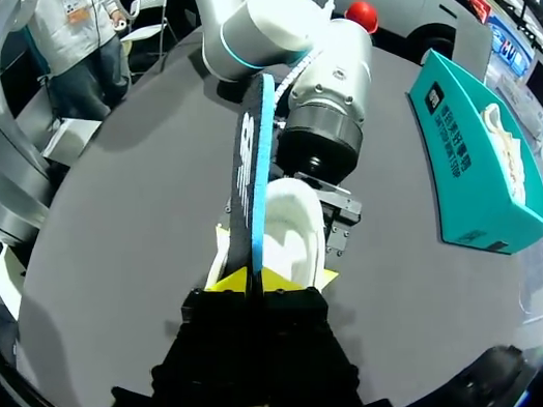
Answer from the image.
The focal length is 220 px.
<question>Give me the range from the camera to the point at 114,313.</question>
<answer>Depth: 188 millimeters.</answer>
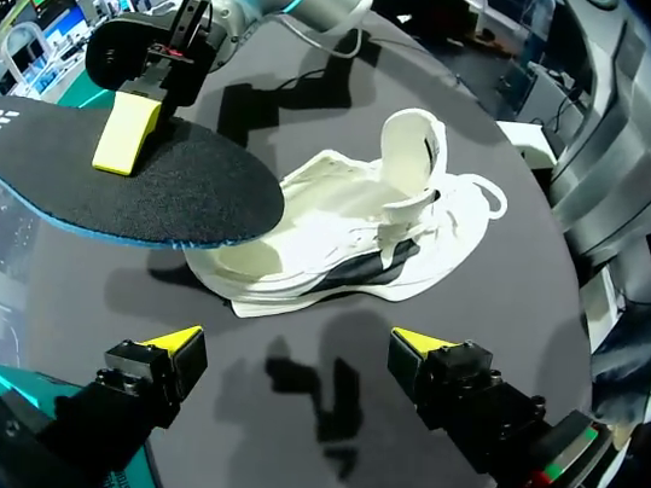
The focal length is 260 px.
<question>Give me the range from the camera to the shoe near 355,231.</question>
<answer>Depth: 148 millimeters.</answer>
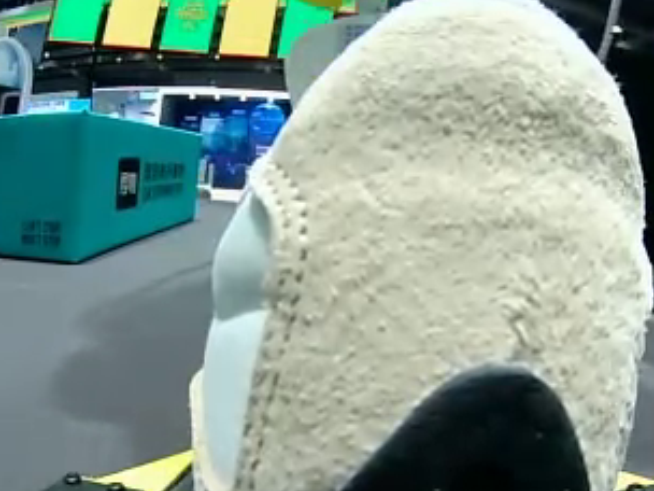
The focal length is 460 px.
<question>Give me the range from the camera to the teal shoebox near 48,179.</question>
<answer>Depth: 370 millimeters.</answer>
